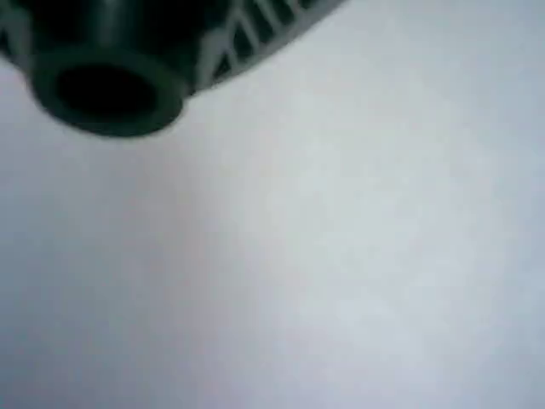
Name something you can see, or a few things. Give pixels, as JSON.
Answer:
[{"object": "black sleeve", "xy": [106, 89]}]

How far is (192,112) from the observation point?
15.3cm
